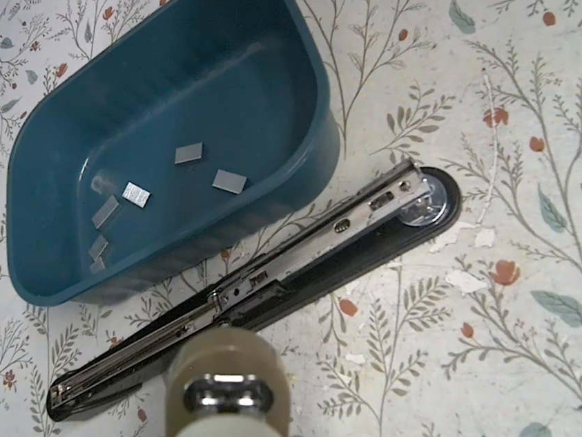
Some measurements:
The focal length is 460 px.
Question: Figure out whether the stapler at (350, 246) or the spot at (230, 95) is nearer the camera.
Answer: the stapler at (350, 246)

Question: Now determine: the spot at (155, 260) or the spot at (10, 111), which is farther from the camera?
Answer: the spot at (10, 111)

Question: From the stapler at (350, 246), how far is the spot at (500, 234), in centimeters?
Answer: 7.5 centimeters

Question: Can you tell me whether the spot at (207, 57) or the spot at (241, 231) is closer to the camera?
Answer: the spot at (241, 231)

